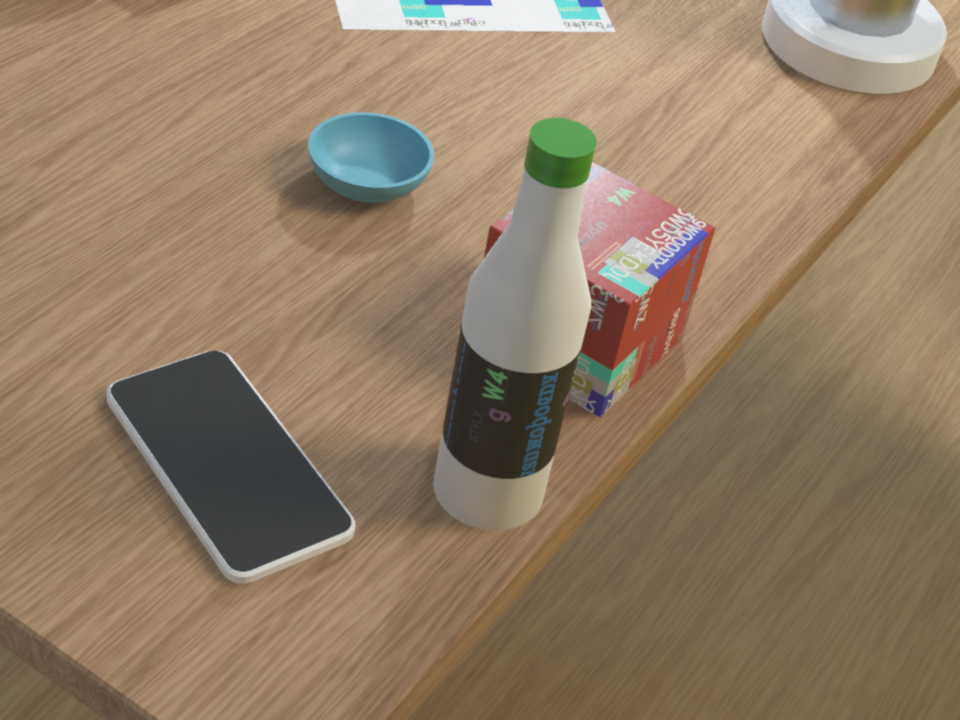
[INFO] Euclidean distance the surface at 542,581 to the surface at 308,491 (centimeters): 105
[INFO] camera depth of the bowl at 370,156 (centimeters): 107
[INFO] depth reading for the phone at 230,466 (centimeters): 85
[INFO] distance the surface at 950,333 to the bowl at 370,156 (centimeters): 144
[INFO] distant one of the surface at 333,177, the bottle at 519,341: surface at 333,177
[INFO] depth excess of the surface at 784,69 over the surface at 308,491 (centimeters): 39
